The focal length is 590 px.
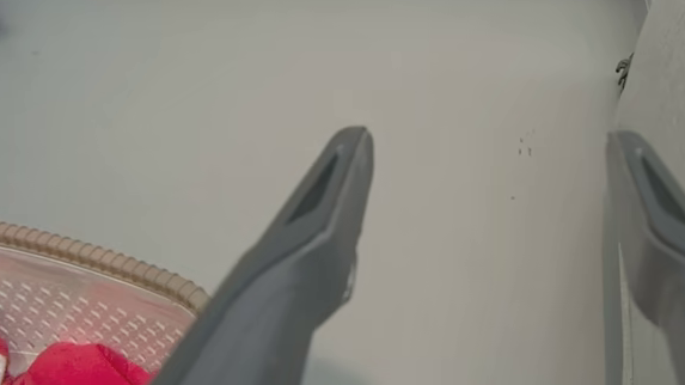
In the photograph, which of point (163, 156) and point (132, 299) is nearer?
point (132, 299)

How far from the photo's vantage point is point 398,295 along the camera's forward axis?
0.456 m

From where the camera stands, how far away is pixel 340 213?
92 mm

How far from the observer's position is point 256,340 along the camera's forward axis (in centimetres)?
7.6

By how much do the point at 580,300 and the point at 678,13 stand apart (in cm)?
24.6

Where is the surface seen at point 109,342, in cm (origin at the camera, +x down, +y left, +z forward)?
(8.8, 13.8, 40.8)

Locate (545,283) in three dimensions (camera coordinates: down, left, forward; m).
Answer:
(0.071, -0.153, 0.438)

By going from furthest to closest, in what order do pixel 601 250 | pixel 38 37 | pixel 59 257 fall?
pixel 38 37, pixel 601 250, pixel 59 257

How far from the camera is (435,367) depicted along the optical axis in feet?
1.390

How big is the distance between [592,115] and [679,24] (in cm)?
27.9

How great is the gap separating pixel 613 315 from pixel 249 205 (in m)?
0.303

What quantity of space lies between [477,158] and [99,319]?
299 millimetres

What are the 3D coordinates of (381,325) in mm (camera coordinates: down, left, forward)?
(95, -30, 445)

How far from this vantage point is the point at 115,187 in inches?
21.88

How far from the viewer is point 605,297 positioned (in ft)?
1.387

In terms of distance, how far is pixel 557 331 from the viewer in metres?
0.418

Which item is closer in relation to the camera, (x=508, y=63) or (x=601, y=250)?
(x=601, y=250)

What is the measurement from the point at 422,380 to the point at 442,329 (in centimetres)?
3.7

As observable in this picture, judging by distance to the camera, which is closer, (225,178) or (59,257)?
(59,257)

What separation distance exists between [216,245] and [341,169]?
42.2cm

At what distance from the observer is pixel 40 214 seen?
1.811 ft

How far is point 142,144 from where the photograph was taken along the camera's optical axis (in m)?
0.576

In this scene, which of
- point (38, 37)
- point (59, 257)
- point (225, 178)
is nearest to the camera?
point (59, 257)
